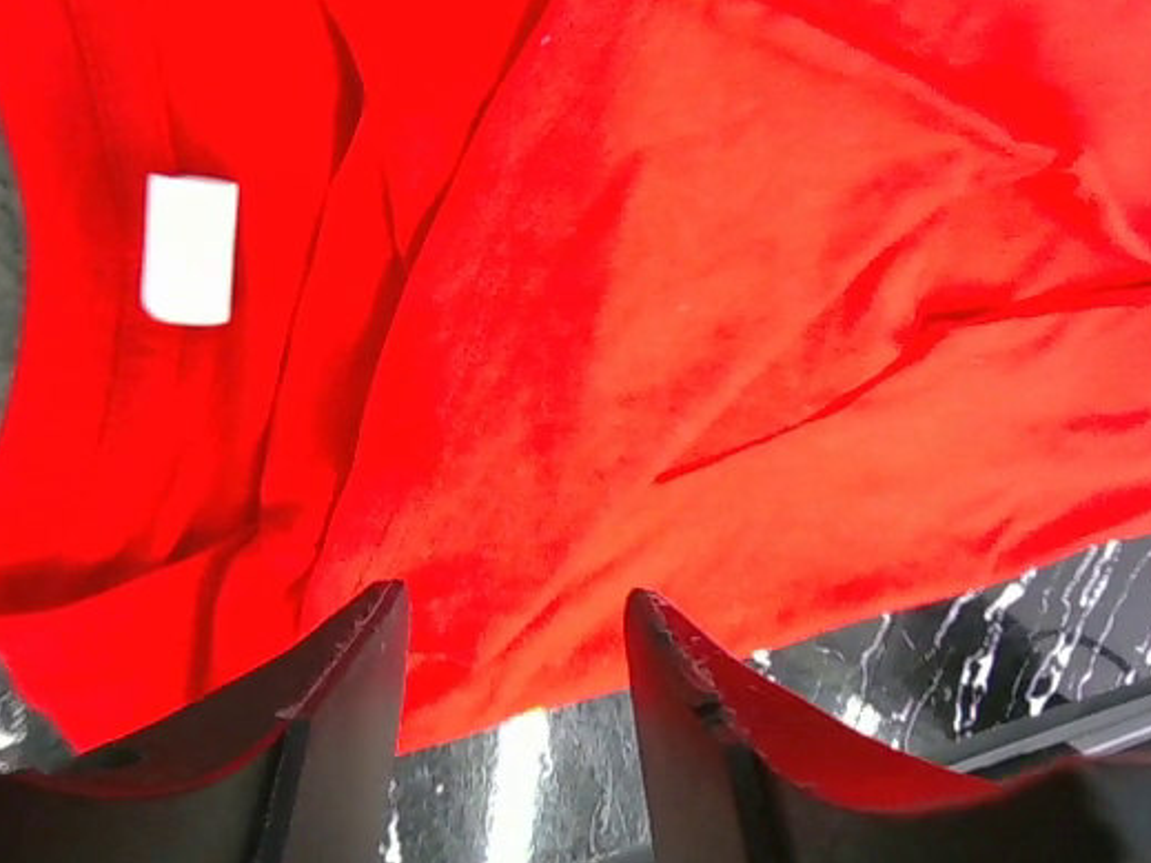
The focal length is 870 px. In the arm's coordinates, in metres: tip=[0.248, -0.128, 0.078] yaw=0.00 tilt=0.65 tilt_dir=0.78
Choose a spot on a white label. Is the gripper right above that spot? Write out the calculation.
White label: at (187, 247)
Spot straight below the gripper: (391, 481)
Error right in the image ≈ -0.038 m
Error up in the image ≈ 0.056 m
Image right, in the arm's axes = (cos(yaw), sin(yaw)) = (cos(0.00), sin(0.00)) = (1.000, 0.000)
Image up, in the arm's axes = (-sin(yaw), cos(yaw)) = (0.000, 1.000)
Move = error right × image right + error up × image up = -0.038 × (1.000, 0.000) + 0.056 × (0.000, 1.000) = (-0.038, 0.056) m
Goal = tip + move = (0.248, -0.128) + (-0.038, 0.056) = (0.210, -0.072) m
Distance to move = √((-0.038)² + 0.056²) = 0.068 m
Lined up (within 0.02 m)? 0.068 ≥ 0.02, so no
